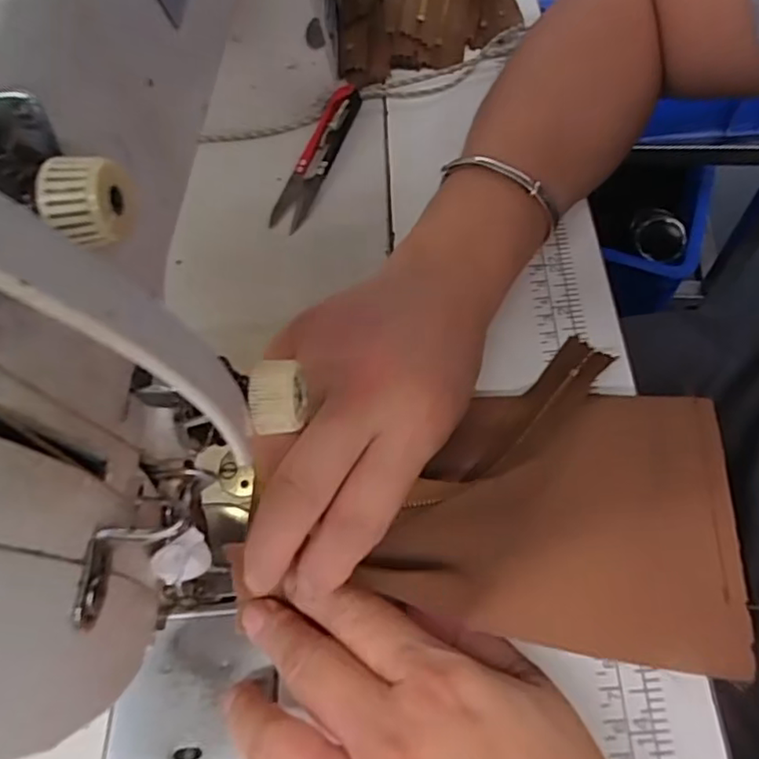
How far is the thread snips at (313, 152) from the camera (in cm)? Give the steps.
Opposite edges: (346, 83), (273, 227)
True span: about 9.6 cm
Span in the image = sqrt((346 - 273)^2 + (227 - 83)^2) = 161 px
Focal length: about 630 px
Depth = focal length * true span / span in the image = 630 * 9.6 / 161 = 37.6 cm
